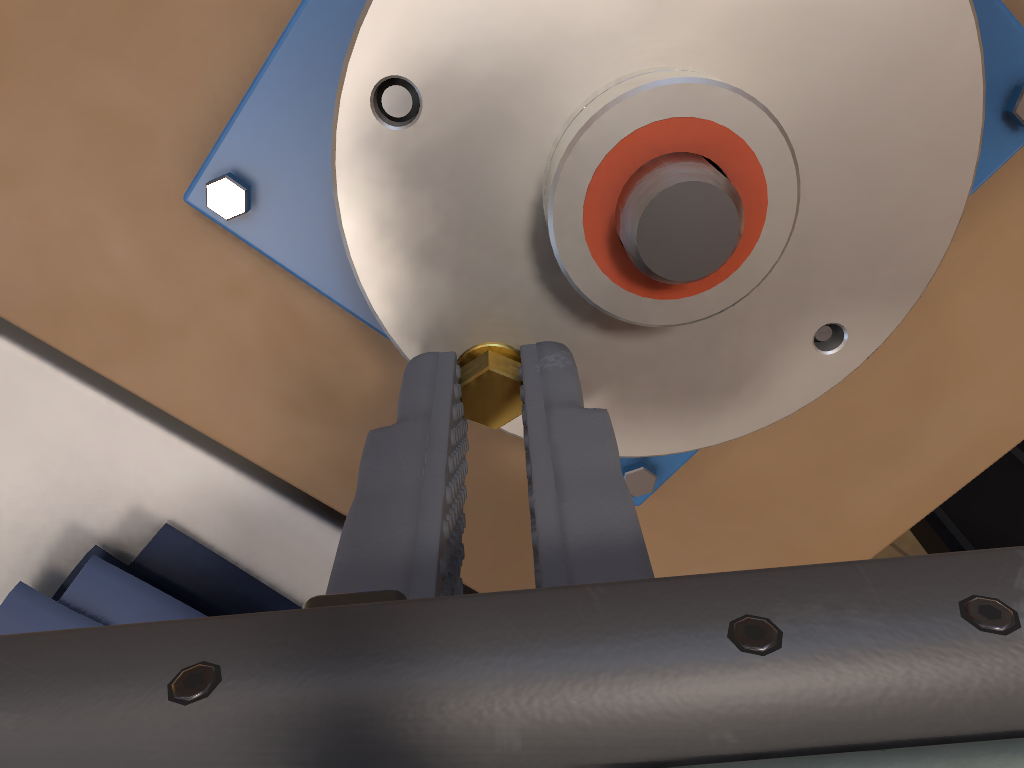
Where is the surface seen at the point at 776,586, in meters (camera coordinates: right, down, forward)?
(0.025, 0.019, 0.074)

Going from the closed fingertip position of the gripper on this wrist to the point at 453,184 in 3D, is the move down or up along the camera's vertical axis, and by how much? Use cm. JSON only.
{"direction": "up", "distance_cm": 3.9}

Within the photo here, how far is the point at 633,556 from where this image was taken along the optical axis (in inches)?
3.86

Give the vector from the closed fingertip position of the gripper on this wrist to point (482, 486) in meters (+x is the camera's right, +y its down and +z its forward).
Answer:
(-0.005, 0.031, 0.077)

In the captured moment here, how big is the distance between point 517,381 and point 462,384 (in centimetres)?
1.1

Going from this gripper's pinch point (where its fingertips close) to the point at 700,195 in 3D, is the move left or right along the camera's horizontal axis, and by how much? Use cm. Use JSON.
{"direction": "right", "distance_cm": 3.4}

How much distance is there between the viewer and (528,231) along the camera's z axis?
15.2 centimetres

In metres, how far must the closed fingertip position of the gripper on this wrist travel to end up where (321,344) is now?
0.07

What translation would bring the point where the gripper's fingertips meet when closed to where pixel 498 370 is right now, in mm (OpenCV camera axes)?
(1, -4, -9)

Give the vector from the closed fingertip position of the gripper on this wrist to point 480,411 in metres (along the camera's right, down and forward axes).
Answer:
(-0.002, 0.005, -0.005)

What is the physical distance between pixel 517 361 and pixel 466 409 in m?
0.01

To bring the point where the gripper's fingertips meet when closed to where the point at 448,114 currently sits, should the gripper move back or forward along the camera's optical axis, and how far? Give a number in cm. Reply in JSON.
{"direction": "back", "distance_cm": 2.3}

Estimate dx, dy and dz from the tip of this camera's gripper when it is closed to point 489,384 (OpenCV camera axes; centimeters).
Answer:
(0.0, -0.1, -0.8)

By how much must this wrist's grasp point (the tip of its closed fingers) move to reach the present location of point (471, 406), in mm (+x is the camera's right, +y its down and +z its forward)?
(-4, 4, -6)

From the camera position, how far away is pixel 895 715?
0.199 ft

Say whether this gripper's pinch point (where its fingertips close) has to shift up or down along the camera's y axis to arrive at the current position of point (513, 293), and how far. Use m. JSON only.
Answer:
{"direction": "up", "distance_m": 0.019}

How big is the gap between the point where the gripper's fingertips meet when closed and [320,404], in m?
0.08

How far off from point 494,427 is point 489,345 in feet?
0.06

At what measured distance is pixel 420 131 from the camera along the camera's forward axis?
14.2 centimetres

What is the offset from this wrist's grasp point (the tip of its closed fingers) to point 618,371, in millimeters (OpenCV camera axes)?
(27, -4, 3)
